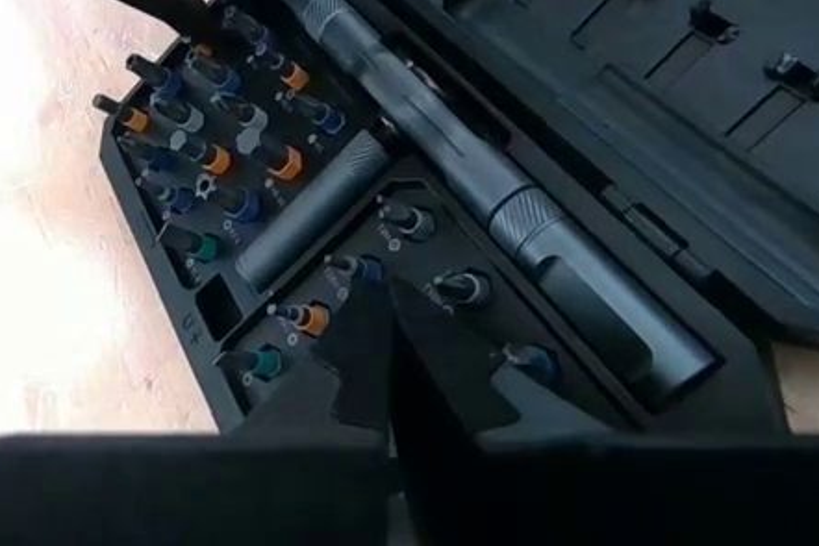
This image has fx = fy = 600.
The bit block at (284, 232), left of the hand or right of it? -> left
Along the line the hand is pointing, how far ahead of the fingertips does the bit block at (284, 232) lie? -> about 0.038 m
